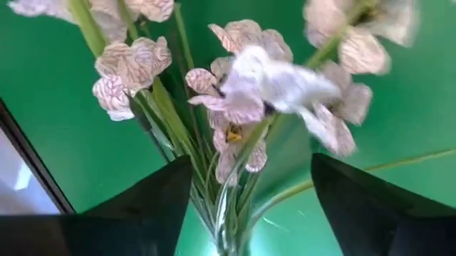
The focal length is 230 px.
What left-right and up-down translation of the end effector aligns it with the bundled stems @ (231, 206), leaving depth alone?
(a) left by 0.01 m / down by 0.03 m (b) left by 0.01 m / up by 0.03 m
Answer: a
